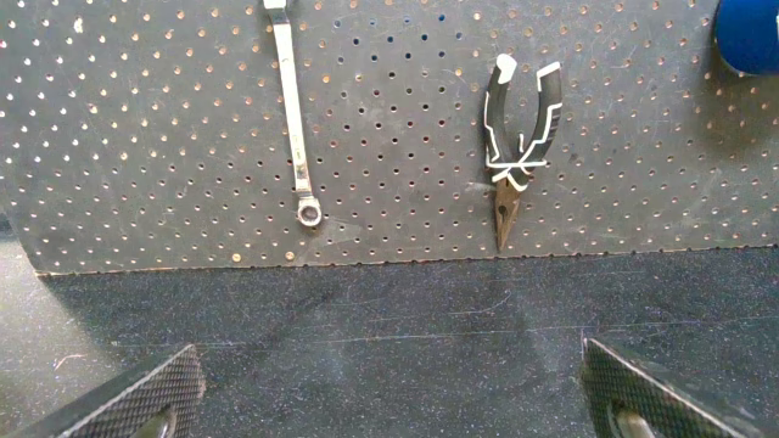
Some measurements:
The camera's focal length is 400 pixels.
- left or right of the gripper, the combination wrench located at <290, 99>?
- left
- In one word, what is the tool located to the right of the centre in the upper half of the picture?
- Pliers
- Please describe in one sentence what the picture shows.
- Two hand tools, a metal wrench and a pair of pliers with black and white handles, lie on a perforated grey panel beside a dark speckled surface, with part of a blue object at the upper right and two textured gripper jaws at the bottom.
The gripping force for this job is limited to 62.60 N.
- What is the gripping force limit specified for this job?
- 62.60 N
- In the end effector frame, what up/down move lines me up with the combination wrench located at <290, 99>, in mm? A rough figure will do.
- up 22mm
